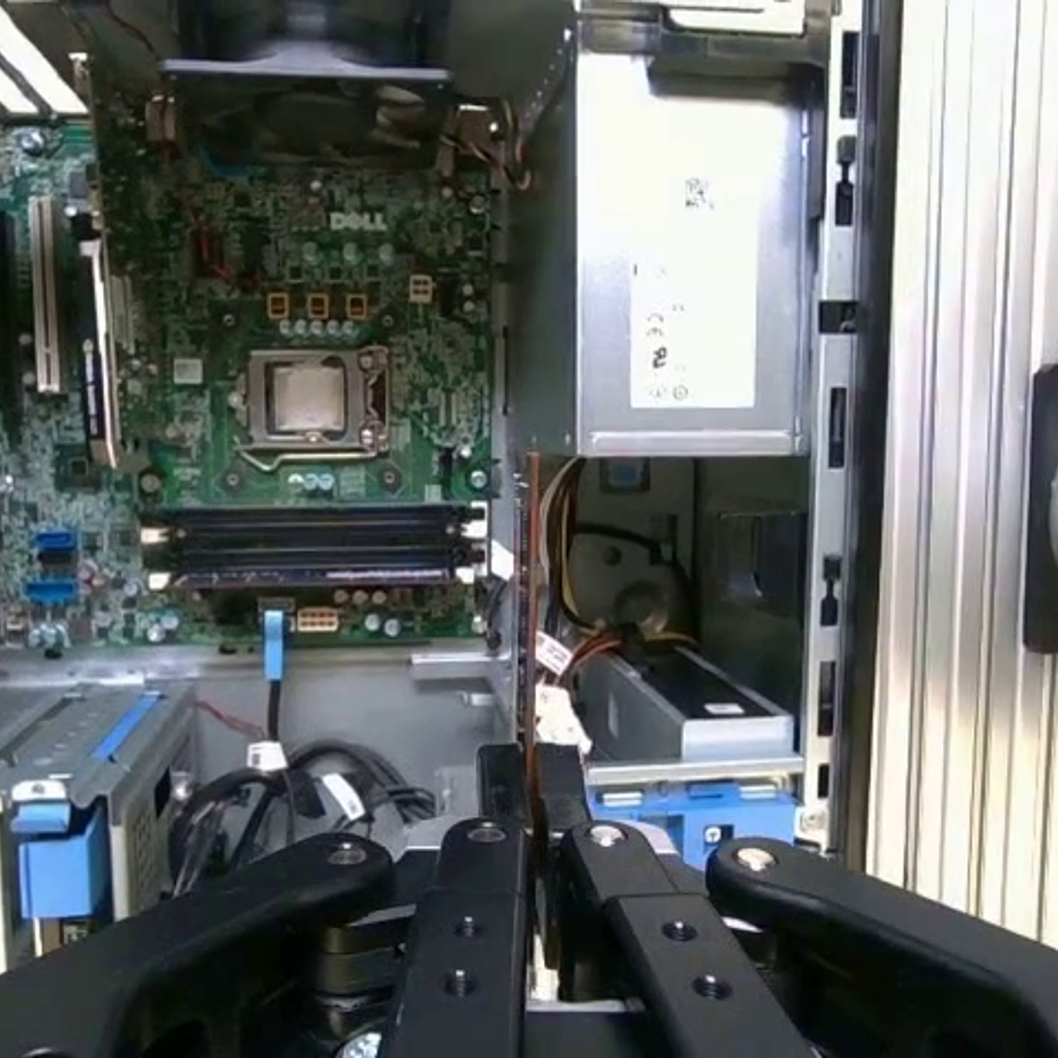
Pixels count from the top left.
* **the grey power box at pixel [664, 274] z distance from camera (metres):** 0.286
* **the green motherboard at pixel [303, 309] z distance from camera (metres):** 0.413
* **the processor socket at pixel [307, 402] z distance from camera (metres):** 0.413
